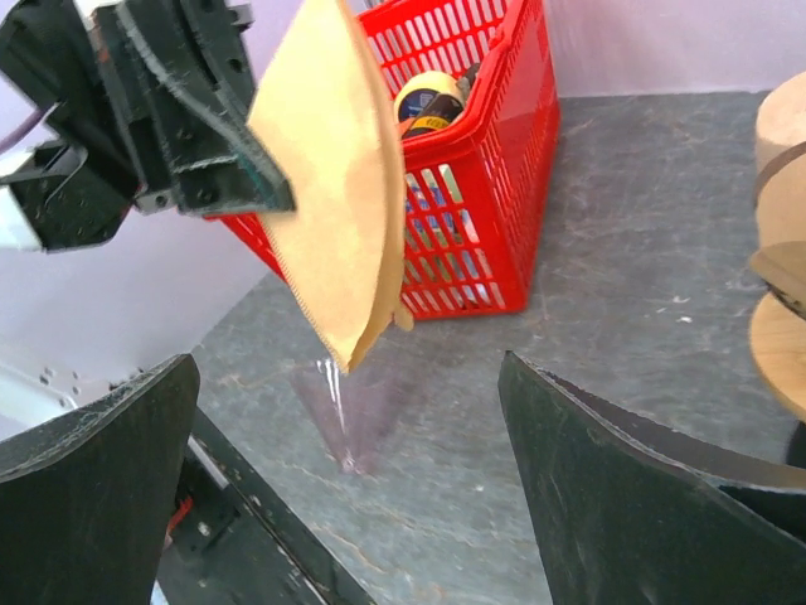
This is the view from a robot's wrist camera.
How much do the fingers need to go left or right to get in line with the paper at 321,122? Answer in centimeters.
0.8 centimetres left
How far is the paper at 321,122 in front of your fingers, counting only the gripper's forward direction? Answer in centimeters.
8.4 centimetres
